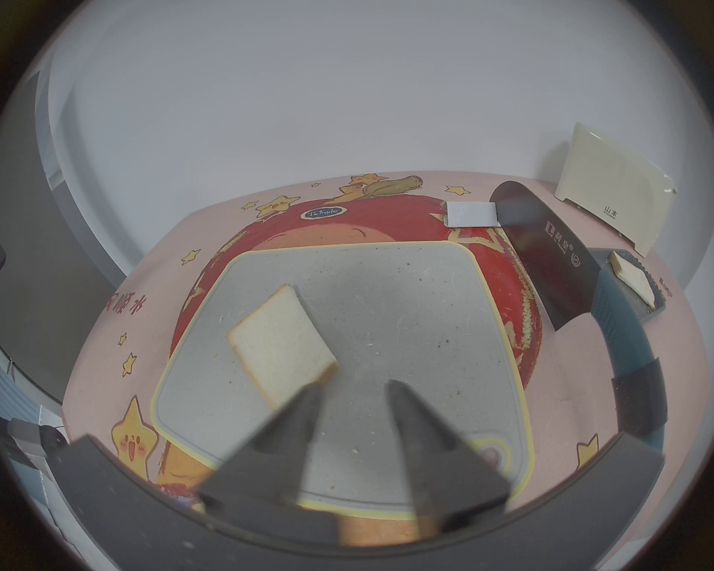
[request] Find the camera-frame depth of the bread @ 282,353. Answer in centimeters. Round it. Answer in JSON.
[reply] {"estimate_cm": 11}
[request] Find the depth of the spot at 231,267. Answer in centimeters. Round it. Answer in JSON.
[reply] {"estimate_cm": 20}
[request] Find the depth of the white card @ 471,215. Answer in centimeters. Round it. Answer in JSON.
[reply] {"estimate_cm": 18}
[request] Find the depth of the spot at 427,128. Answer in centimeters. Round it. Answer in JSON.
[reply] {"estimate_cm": 29}
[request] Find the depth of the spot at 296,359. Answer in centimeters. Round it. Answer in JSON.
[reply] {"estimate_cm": 11}
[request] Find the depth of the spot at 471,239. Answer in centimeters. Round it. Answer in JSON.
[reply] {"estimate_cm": 18}
